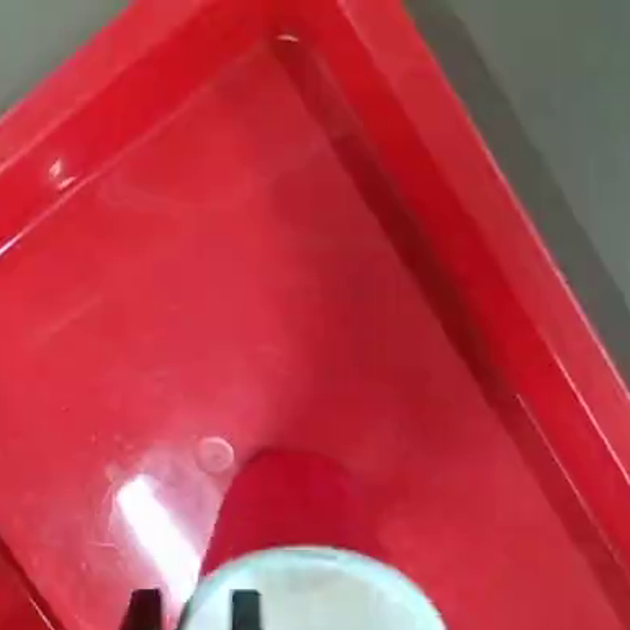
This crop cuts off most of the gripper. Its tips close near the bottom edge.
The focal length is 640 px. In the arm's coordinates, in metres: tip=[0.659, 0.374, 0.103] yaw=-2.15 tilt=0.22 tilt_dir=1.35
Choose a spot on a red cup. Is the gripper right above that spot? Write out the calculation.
Red cup: pixel (290, 573)
Where the gripper would land: (199, 617)
Error right in the image ≈ 0.023 m
Error up in the image ≈ 0.015 m
Image right, in the arm's axes = (cos(yaw), sin(yaw)) = (cos(-2.15), sin(-2.15)) = (-0.547, -0.837)
Image up, in the arm's axes = (-sin(yaw), cos(yaw)) = (0.837, -0.547)
Move = error right × image right + error up × image up = 0.023 × (-0.547, -0.837) + 0.015 × (0.837, -0.547) = (0.000, -0.027) m
Target = tip + move = (0.659, 0.374) + (0.000, -0.027) = (0.659, 0.347) m
Distance to move = √(0.000² + (-0.027)²) = 0.027 m
Lined up (within 0.02 m)? 0.027 ≥ 0.02, so no
